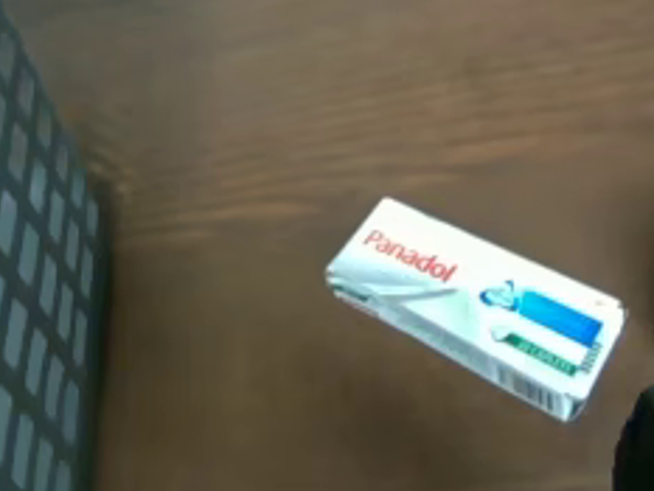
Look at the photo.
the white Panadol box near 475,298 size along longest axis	11.9 centimetres
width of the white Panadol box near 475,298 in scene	5.3 centimetres
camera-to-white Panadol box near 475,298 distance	39.2 centimetres
